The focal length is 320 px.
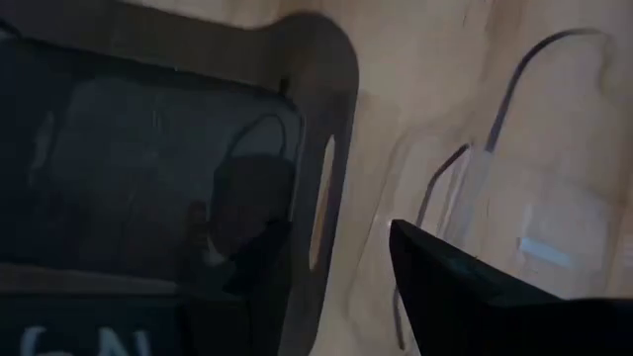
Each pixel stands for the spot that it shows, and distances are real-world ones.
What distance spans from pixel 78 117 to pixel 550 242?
30.9cm

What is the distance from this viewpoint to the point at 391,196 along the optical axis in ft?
0.667

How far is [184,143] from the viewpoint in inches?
7.21

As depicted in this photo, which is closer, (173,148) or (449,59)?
(173,148)

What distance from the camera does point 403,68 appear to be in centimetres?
20.5

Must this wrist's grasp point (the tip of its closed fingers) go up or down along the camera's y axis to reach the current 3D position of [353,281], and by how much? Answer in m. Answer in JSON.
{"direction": "down", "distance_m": 0.043}

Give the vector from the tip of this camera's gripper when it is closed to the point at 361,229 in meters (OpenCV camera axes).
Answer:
(0.016, 0.012, 0.090)

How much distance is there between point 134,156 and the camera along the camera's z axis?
7.04 inches

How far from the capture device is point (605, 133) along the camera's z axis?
23.1cm

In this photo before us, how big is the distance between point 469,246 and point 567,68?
146mm

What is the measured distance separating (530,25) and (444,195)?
0.135 m

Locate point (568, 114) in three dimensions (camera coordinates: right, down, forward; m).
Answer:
(0.178, -0.048, 0.226)

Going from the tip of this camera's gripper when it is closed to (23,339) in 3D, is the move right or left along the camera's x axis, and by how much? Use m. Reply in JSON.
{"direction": "left", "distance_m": 0.042}

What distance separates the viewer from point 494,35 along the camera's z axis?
0.216 metres

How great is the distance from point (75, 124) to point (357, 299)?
19.1 centimetres

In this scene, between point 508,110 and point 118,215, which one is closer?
point 118,215

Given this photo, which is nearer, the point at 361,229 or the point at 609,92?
the point at 361,229

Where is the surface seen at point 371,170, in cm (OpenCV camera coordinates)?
(3.3, -0.6, 20.1)

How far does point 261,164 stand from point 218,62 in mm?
64

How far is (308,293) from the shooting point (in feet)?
0.638

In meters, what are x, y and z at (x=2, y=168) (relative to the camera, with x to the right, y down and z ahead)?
(-0.167, -0.006, 0.168)

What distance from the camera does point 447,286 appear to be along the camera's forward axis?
70 mm

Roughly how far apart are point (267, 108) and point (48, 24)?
124 millimetres

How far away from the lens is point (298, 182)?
194 millimetres

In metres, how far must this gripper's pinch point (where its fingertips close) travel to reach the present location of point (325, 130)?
0.101
